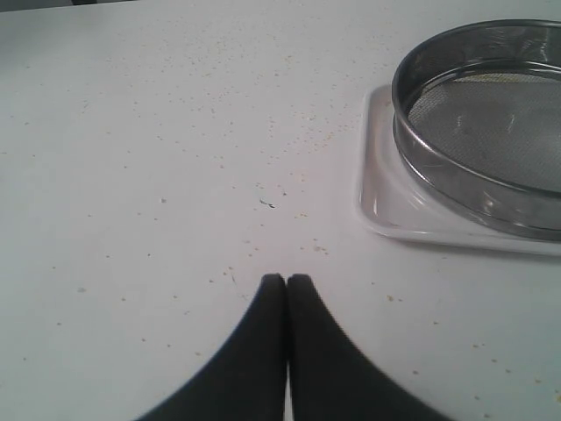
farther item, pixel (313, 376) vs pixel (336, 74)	Pixel (336, 74)
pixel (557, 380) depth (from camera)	22.3 centimeters
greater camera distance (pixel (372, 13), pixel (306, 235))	Pixel (372, 13)
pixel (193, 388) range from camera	6.7 centimeters
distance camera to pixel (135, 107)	45.2 centimeters
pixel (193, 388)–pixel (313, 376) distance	1.9 centimeters
